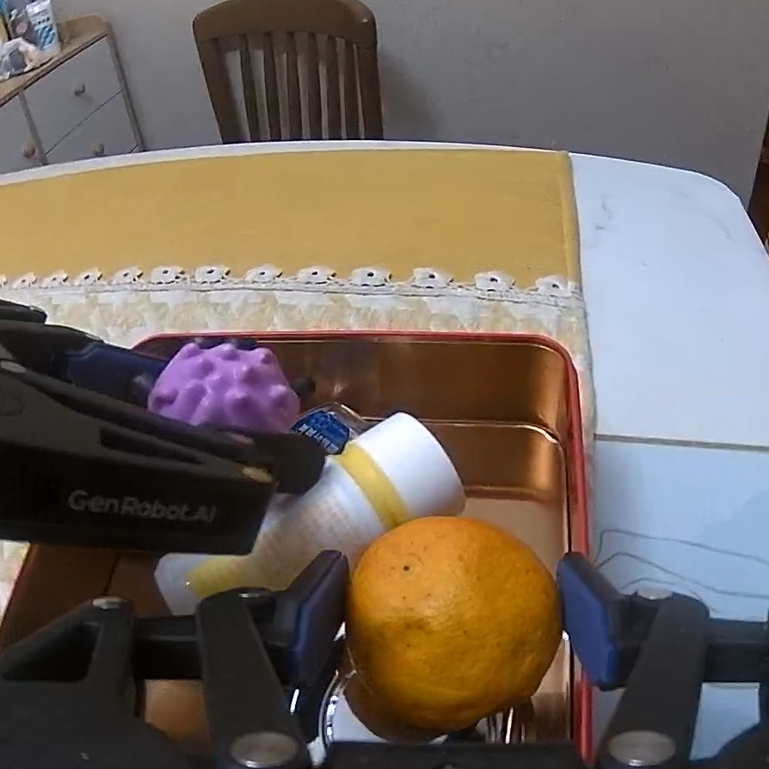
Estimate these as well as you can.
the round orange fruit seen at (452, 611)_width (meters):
0.045
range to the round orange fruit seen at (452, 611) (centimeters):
11.8
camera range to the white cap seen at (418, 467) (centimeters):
21.7
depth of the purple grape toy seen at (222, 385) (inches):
7.6
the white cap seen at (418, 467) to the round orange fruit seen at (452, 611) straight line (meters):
0.102
